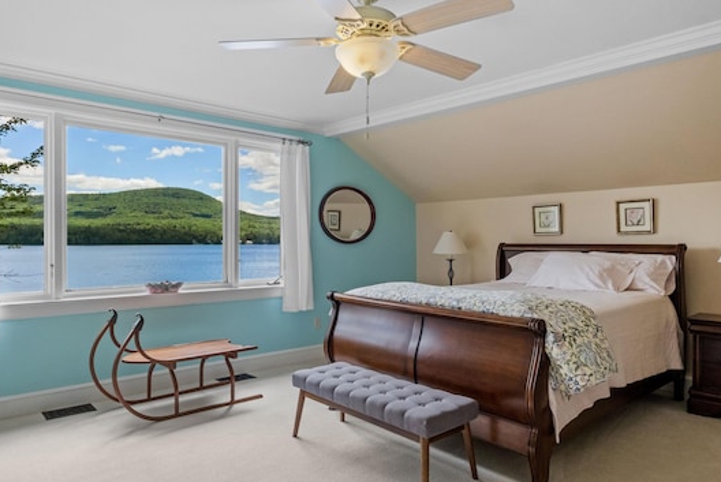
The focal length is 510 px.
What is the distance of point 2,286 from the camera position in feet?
11.9

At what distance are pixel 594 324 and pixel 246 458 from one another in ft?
6.78

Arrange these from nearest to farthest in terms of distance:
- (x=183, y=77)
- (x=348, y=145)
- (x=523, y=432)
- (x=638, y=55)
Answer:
(x=523, y=432) → (x=638, y=55) → (x=183, y=77) → (x=348, y=145)

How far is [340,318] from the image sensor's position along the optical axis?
374cm

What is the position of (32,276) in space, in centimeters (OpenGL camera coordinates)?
(-238, -26, -374)

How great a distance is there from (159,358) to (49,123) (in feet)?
6.28

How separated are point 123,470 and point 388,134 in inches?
145

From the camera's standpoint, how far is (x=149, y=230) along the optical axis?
4.38 m

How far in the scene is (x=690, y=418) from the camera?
11.3 ft

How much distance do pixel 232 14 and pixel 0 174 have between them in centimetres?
221

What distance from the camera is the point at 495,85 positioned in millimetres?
3888

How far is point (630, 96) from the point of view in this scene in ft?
11.8

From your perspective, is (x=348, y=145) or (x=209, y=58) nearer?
(x=209, y=58)

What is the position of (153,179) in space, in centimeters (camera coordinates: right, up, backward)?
(-176, 53, -439)

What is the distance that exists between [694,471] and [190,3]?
11.6 feet

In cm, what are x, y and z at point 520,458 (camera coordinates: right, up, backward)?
(89, -120, -283)

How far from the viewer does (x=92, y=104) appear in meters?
3.89

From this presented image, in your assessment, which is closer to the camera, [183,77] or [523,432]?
[523,432]

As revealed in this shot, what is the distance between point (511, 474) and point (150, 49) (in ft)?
10.6

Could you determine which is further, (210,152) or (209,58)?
(210,152)

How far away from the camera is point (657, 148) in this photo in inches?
155

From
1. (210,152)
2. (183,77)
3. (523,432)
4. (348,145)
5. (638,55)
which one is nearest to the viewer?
(523,432)

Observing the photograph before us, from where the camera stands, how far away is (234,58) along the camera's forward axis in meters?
3.34
